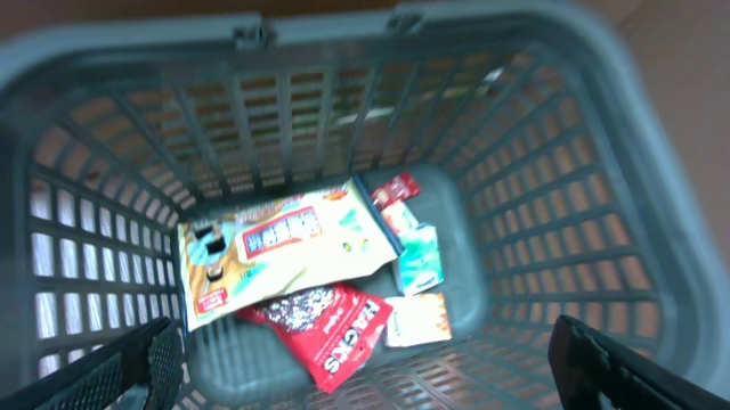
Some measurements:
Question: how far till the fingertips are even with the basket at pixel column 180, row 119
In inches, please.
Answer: 8 in

